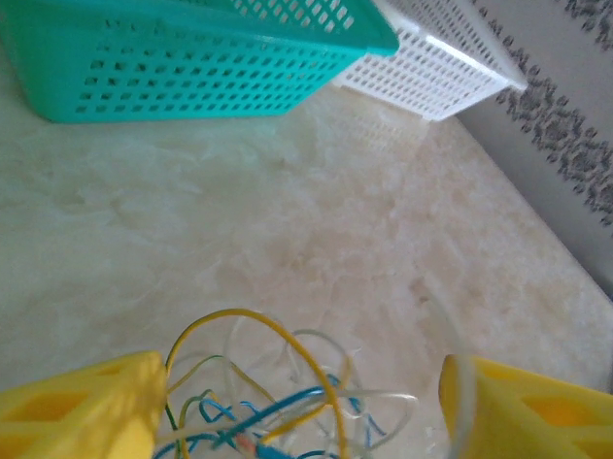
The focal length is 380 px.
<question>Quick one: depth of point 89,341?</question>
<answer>170 mm</answer>
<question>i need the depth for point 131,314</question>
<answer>186 mm</answer>
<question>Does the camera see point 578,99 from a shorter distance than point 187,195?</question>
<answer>no</answer>
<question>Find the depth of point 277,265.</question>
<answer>250 mm</answer>
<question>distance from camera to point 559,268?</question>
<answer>491 mm</answer>
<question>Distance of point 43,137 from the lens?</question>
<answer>209 mm</answer>
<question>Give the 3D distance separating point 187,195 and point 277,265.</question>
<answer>72 mm</answer>
